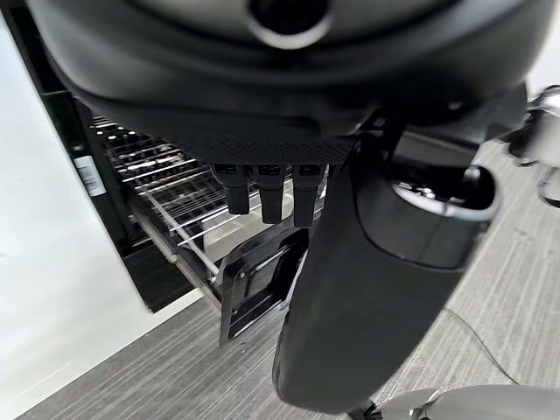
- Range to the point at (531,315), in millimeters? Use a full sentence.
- The point at (531,315) lies at roughly 999mm from the camera.
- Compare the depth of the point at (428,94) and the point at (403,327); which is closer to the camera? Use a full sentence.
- Between the point at (403,327) and the point at (428,94), the nearer to the camera turns out to be the point at (428,94).
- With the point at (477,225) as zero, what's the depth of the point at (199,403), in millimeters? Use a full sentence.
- The depth gap between the point at (477,225) and the farther point at (199,403) is 566mm.
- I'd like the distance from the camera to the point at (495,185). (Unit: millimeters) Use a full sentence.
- From where the picture was taken, the point at (495,185) is about 62mm away.
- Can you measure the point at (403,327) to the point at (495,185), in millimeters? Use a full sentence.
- Measured in 3D, the distance from the point at (403,327) to the point at (495,185) is 44mm.
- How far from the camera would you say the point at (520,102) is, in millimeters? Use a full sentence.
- The z-distance from the camera to the point at (520,102) is 58mm.
